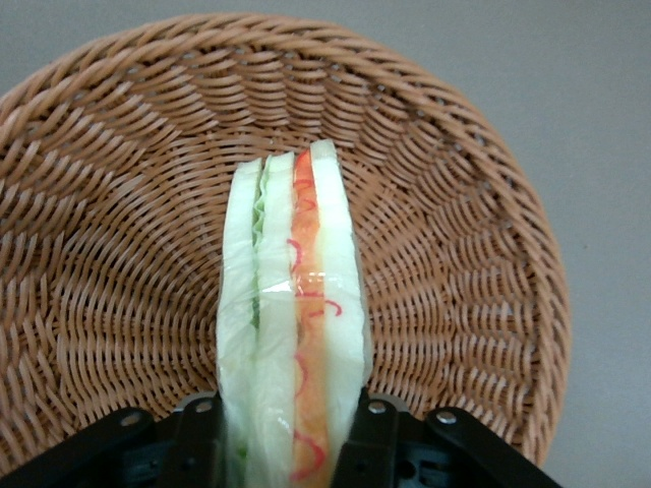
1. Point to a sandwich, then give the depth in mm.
column 293, row 324, 125 mm
